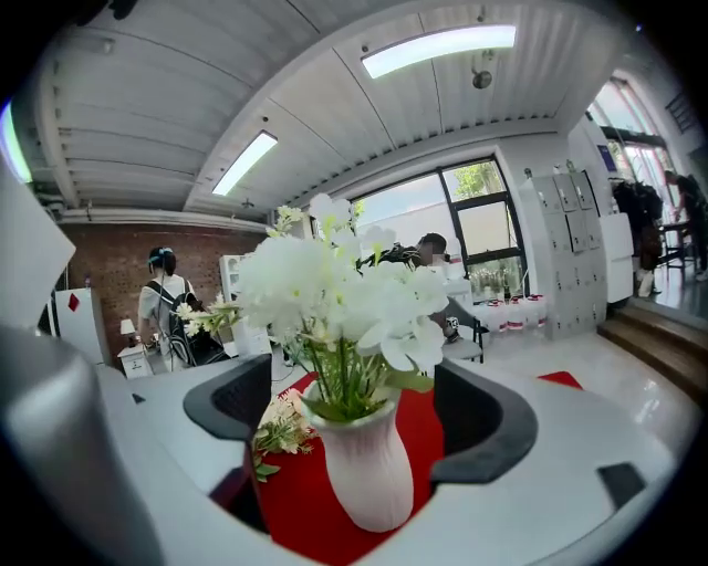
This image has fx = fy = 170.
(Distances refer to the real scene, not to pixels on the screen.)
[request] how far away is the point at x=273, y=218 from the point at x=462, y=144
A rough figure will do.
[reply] around 3.8 m
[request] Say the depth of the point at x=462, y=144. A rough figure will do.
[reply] around 1.7 m
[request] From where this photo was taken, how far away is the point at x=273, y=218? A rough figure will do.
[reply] around 3.5 m
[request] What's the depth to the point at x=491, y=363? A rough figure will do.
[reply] around 1.3 m
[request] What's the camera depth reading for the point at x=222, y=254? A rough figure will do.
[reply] around 2.8 m
